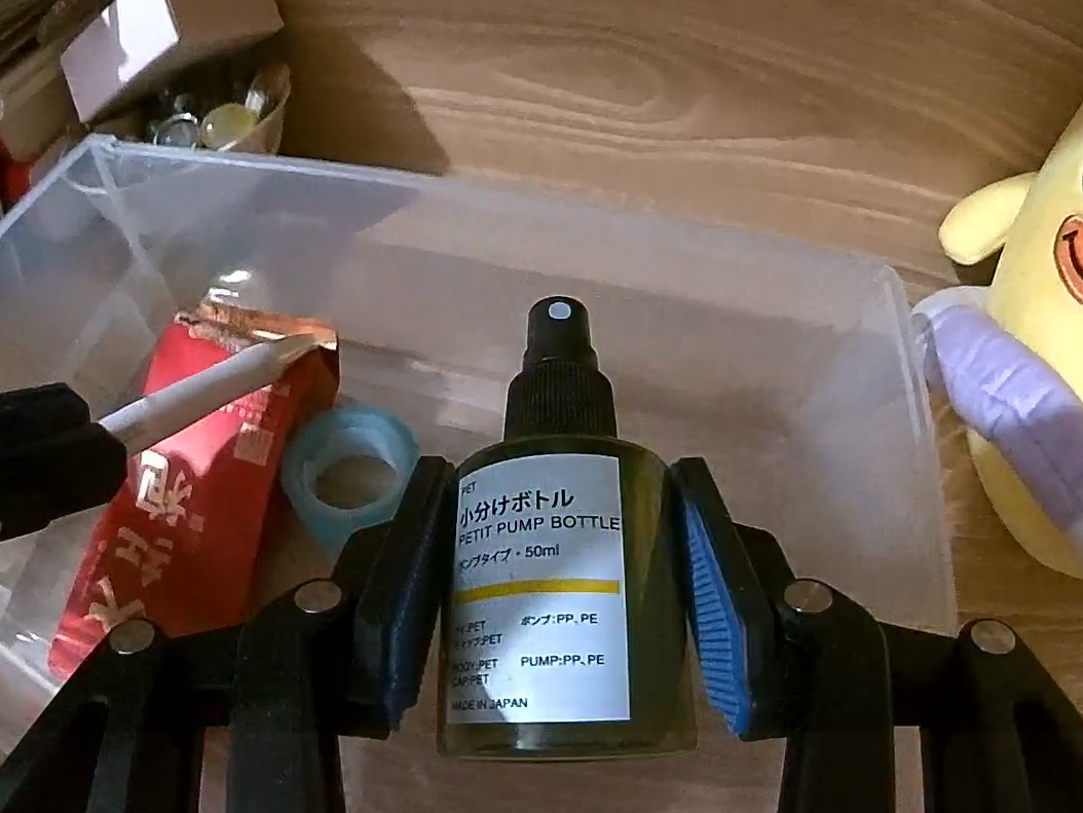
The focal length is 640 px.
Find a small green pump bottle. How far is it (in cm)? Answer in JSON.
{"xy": [564, 619], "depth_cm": 8.2}
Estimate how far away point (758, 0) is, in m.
0.198
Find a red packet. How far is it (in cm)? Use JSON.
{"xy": [170, 554], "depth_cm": 14.4}
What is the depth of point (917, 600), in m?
0.096
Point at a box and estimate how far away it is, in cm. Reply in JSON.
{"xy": [176, 15], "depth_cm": 17.7}
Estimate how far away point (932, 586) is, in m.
0.093
